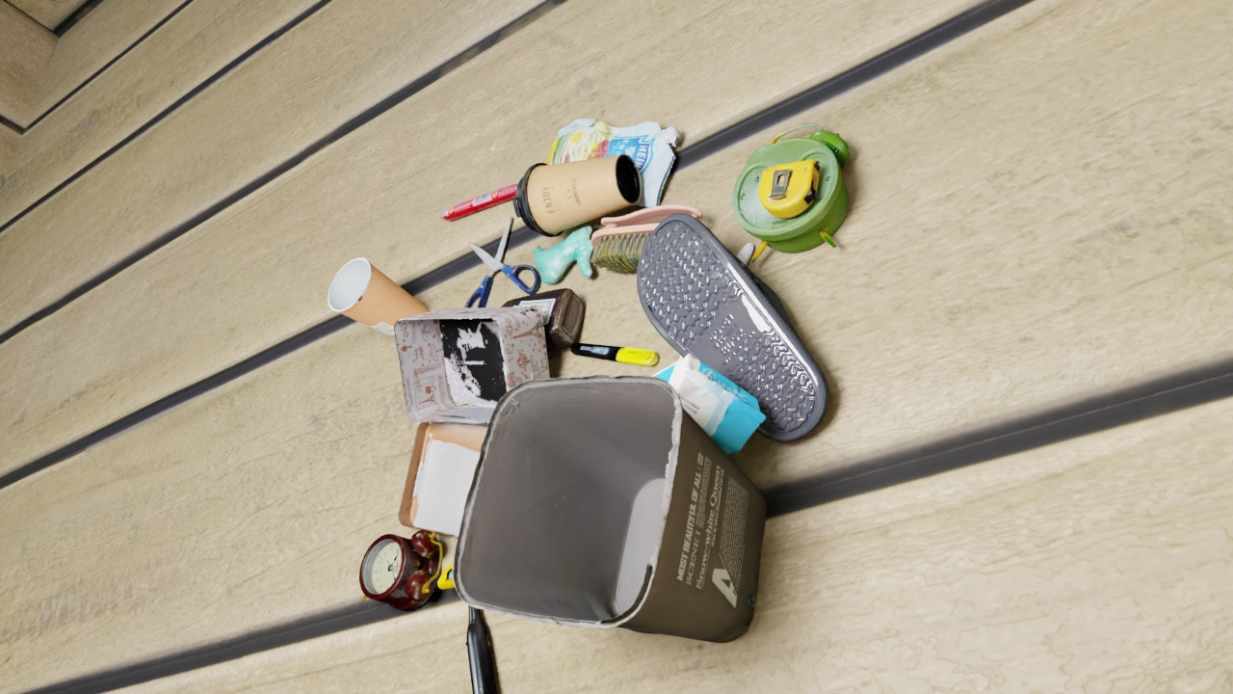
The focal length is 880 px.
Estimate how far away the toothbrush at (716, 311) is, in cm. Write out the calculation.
Opposite edges: (714, 240), (714, 368)
Physical size parallel to the image plane ≈ 13.7 cm
Apparent size = 368 − 240 = 128 px
Distance = focal length × physical size ÷ apparent size = 880 × 13.7 ÷ 128 = 94.2 cm
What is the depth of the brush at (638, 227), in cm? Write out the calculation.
Opposite edges: (590, 241), (702, 215)
Physical size parallel to the image plane ≈ 13.1 cm
Apparent size = √((702 − 590)² + (241 − 215)²) = 115 px
Distance = focal length × physical size ÷ apparent size = 880 × 13.1 ÷ 115 = 100.2 cm
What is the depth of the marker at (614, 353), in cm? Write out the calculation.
Opposite edges: (570, 349), (658, 359)
Physical size parallel to the image plane ≈ 10.0 cm
Apparent size = √((658 − 570)² + (359 − 349)²) = 89 px
Distance = focal length × physical size ÷ apparent size = 880 × 10.0 ÷ 89 = 98.9 cm
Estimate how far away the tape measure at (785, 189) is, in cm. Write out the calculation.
Opposite edges: (758, 188), (818, 188)
Physical size parallel to the image plane ≈ 5.9 cm
Apparent size = 818 − 758 = 60 px
Distance = focal length × physical size ÷ apparent size = 880 × 5.9 ÷ 60 = 86.5 cm
